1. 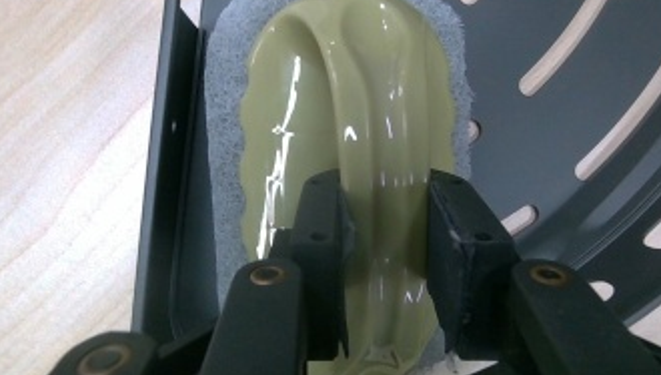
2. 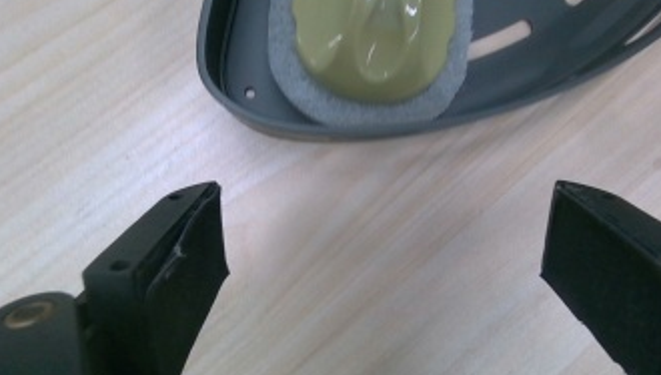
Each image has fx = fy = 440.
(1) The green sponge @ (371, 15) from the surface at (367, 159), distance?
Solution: 6.6 cm
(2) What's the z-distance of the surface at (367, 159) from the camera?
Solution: 19.1 cm
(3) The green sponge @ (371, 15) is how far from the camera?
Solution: 14.3 cm
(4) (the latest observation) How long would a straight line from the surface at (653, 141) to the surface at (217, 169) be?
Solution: 20.3 cm
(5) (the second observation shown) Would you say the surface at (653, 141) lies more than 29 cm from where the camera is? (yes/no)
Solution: no
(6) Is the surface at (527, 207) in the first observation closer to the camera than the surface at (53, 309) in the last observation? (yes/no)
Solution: no
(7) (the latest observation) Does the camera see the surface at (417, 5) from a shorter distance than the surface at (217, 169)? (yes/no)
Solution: yes
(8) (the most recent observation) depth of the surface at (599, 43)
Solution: 19.4 cm
